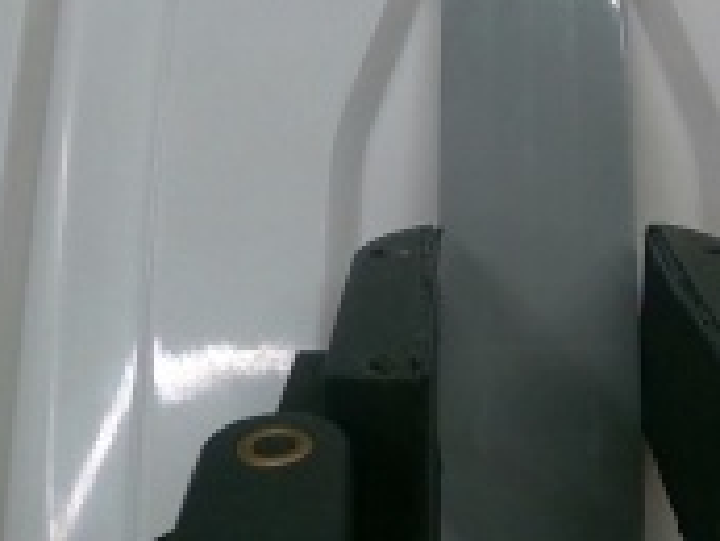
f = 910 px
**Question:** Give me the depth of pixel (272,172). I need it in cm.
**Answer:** Roughly 14.8 cm.

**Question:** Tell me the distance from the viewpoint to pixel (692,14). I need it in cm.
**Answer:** Around 14.1 cm.

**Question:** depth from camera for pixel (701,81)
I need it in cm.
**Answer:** 13.7 cm from the camera.

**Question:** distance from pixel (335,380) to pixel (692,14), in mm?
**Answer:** My estimate is 100 mm.

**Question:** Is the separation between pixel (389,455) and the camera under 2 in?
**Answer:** no

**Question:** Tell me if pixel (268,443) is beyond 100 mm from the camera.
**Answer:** no

